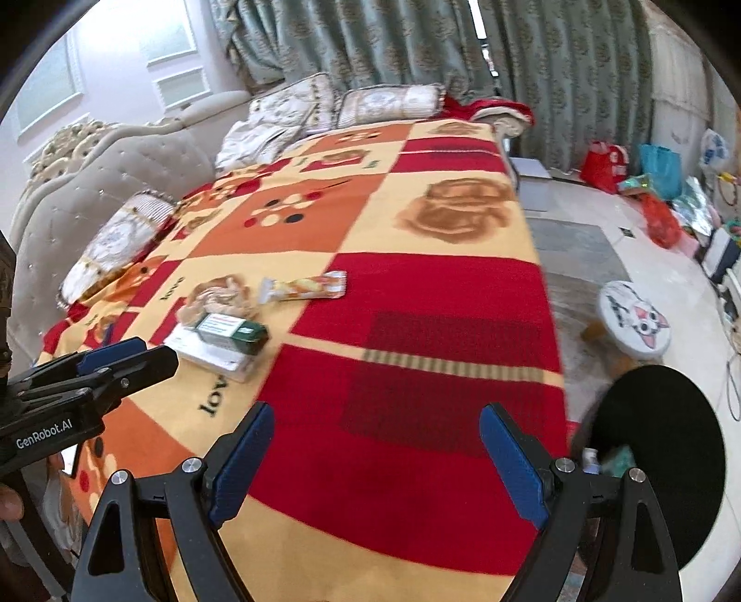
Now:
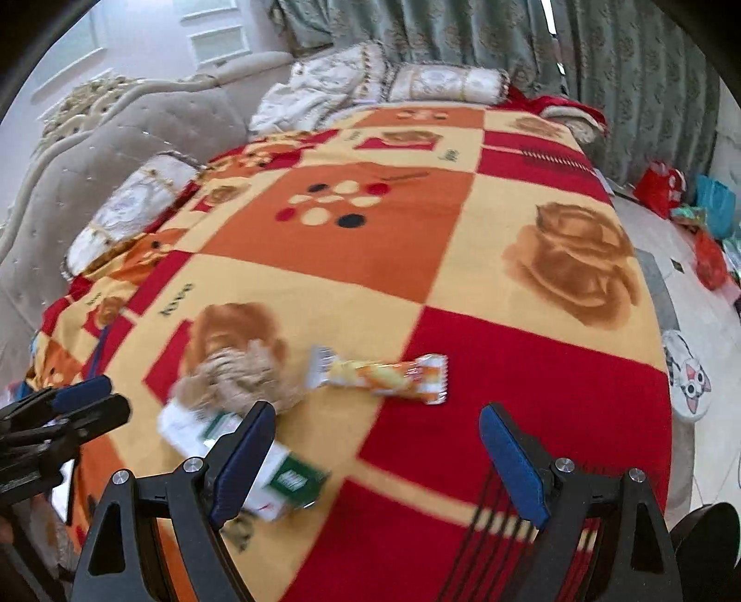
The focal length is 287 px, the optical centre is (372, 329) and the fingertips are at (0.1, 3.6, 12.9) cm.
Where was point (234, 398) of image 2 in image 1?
[215, 308]
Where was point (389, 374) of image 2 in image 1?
[308, 283]
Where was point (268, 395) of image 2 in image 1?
[236, 305]
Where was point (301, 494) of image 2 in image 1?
[251, 335]
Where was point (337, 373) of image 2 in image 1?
[278, 288]
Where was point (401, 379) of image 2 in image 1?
[315, 284]
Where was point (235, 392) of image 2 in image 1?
[216, 304]
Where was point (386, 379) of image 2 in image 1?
[306, 285]
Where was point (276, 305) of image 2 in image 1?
[243, 272]
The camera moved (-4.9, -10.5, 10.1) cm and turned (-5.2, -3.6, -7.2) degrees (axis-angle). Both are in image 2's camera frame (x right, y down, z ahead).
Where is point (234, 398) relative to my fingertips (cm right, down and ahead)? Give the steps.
Match in image 1: (215, 308)
Lens distortion: too large to triangulate
Depth ≈ 15.7 cm
Right of the camera ≈ -8.5 cm
Down from the camera ≈ 4.2 cm
From the fingertips = (right, down, depth) - fingertips = (-8.5, 4.2, 15.7) - (0.1, 3.6, 12.9) = (-8.6, 0.6, 2.8) cm
Would closing now pinch that exact spot? no
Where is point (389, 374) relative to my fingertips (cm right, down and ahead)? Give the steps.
Match in image 1: (308, 283)
Lens distortion: small
With the camera's turn undone = (308, 283) rotated by (5.2, 3.6, 7.2) degrees = (334, 250)
Parallax in y = 250 - 374 = -124 px
Pixels from centre = 250 - 329 = -79 px
Depth = (focal length · move down - pixels from centre · move ahead) / parallax = (287 · (-10.5) - (-79) · 10.1) / (-124) = (-3013.5 - (-797.9)) / (-124) = -2215.6 / (-124) = 17.9 cm
Right of the camera = (x - centre x) · depth / focal length = (389 - 372) · 17.9 / 287 = 1.1 cm
Down from the camera = (y - centre y) · depth / focal length = (374 - 329) · 17.9 / 287 = 2.8 cm
From the fingertips = (right, down, depth) - fingertips = (1.1, 2.8, 17.9) - (0.1, 3.6, 12.9) = (1.0, -0.8, 5.0) cm
Would closing now pinch that exact spot? no
